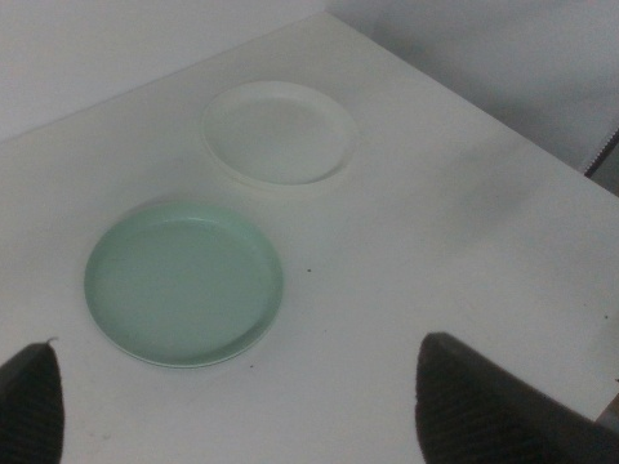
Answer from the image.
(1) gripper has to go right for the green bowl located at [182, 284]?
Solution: No.
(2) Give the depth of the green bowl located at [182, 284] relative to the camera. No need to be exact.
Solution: 55 centimeters.
